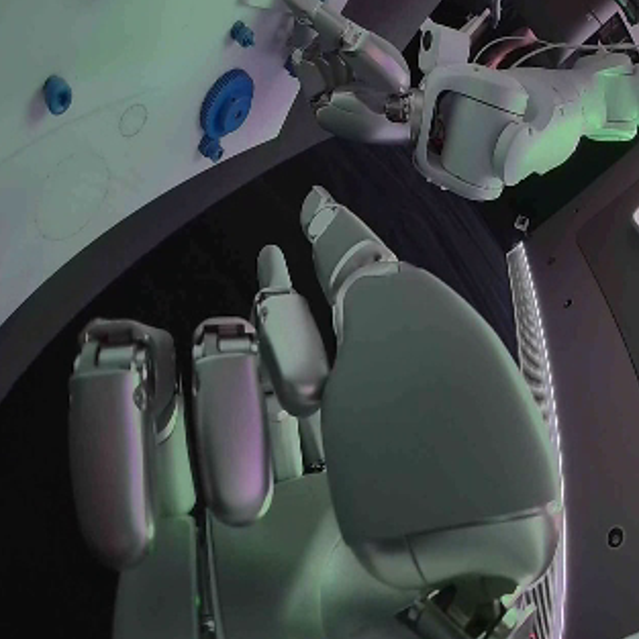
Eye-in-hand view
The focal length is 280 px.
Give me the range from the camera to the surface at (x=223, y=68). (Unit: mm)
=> 194 millimetres
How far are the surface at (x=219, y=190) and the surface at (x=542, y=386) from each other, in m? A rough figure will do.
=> 2.00 metres
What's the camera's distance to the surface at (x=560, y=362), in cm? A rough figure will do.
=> 139 centimetres
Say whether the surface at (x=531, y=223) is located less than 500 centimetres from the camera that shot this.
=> Yes
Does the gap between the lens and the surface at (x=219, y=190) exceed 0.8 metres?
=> No
